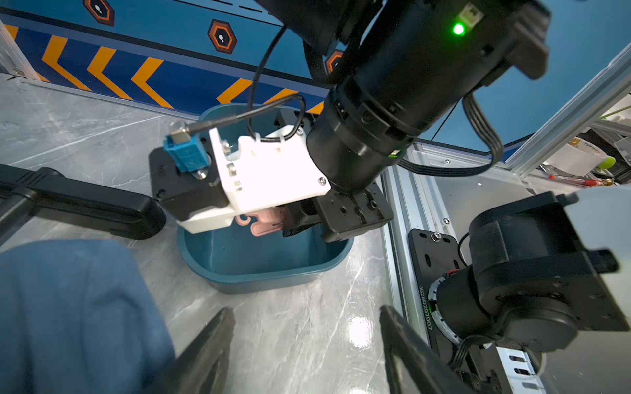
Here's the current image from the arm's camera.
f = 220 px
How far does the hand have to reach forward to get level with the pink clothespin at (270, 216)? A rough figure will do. 107 millimetres
